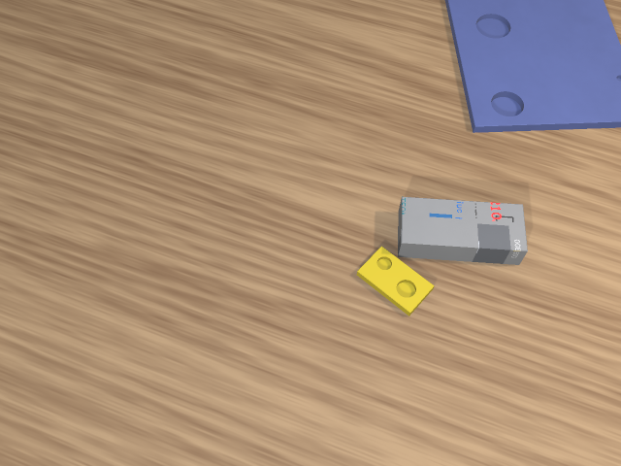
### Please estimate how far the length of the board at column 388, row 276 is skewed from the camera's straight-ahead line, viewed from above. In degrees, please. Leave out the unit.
49

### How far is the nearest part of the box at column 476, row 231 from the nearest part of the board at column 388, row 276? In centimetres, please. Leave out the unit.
0.4

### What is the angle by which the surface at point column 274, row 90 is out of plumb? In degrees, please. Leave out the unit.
90

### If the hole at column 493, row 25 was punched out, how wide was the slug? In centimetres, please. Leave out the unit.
4.0

